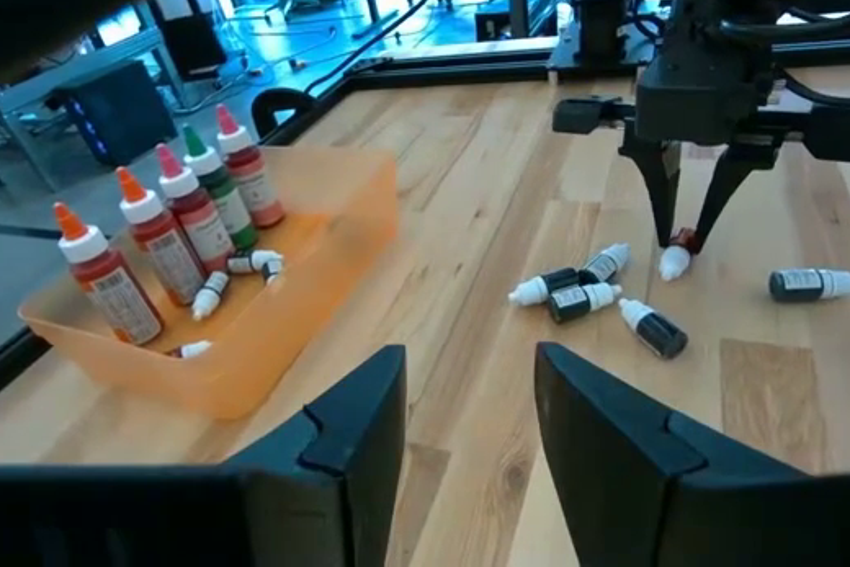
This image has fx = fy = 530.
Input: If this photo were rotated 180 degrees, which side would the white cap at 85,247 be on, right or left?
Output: right
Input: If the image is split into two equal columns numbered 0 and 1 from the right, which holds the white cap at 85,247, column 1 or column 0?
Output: column 1
